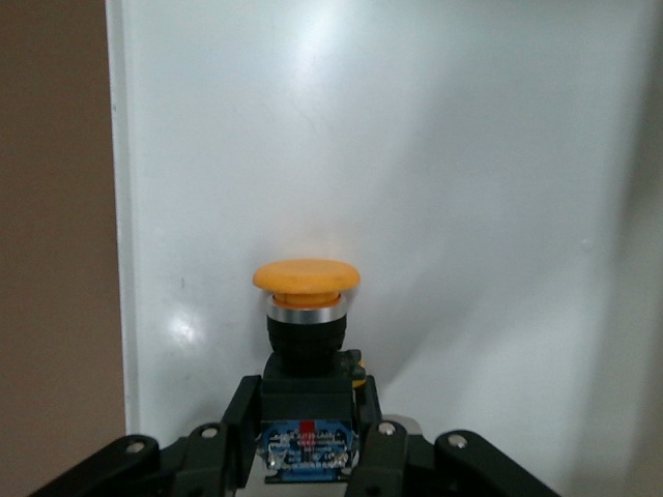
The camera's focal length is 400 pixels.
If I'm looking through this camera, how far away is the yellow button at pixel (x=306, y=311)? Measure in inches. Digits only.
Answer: 5.6
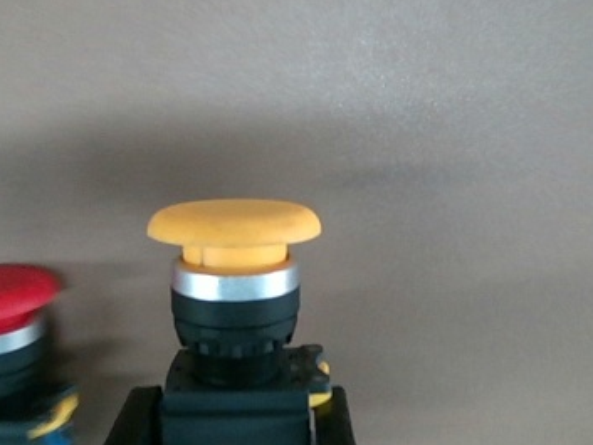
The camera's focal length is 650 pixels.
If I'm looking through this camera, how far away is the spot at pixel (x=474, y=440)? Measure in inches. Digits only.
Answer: 9.0
